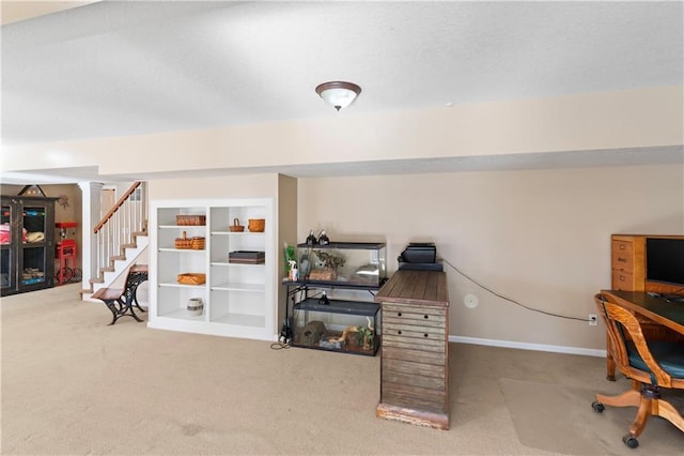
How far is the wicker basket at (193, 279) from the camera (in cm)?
437.9
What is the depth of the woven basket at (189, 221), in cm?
432.4
